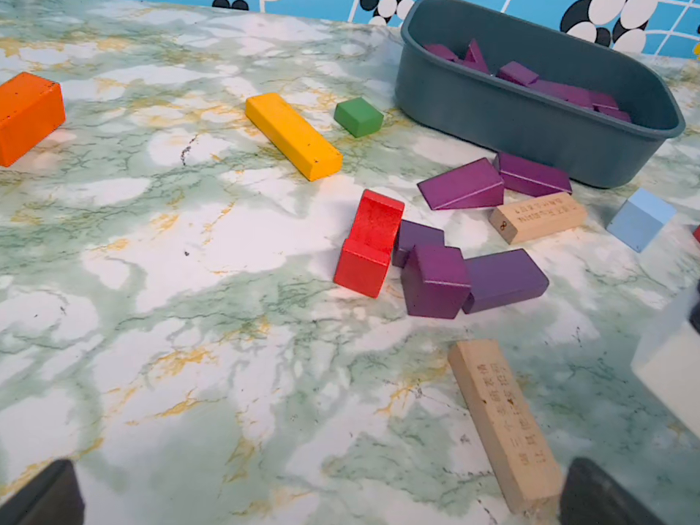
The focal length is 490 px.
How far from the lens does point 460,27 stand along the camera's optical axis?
50.9cm

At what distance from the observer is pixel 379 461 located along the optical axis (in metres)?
0.240

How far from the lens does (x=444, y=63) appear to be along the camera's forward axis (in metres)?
0.387

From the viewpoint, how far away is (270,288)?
11.31 inches

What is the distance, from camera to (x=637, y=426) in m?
0.291

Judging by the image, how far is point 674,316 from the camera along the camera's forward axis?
0.138m

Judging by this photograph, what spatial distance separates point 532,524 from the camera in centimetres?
24.1

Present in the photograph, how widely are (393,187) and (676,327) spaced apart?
10.38 inches

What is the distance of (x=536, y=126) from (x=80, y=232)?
1.146 feet

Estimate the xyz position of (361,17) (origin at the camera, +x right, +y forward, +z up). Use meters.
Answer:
(0.014, 0.585, 0.286)

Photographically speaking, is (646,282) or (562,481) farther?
(646,282)

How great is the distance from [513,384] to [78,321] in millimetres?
224

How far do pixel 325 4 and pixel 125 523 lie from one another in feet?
1.747

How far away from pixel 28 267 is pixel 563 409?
0.977 feet

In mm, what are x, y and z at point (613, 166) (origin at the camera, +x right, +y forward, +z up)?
(214, 418, 77)

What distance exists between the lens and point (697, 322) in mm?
126

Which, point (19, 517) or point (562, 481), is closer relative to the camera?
point (19, 517)

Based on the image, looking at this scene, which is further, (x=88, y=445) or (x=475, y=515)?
(x=475, y=515)

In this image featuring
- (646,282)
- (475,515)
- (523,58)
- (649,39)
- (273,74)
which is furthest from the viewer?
(649,39)

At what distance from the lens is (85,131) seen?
1.091 feet

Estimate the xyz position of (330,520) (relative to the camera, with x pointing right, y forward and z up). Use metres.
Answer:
(-0.009, 0.219, -0.100)

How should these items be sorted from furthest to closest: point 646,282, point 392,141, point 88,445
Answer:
point 392,141 > point 646,282 > point 88,445

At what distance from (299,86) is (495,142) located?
0.598ft
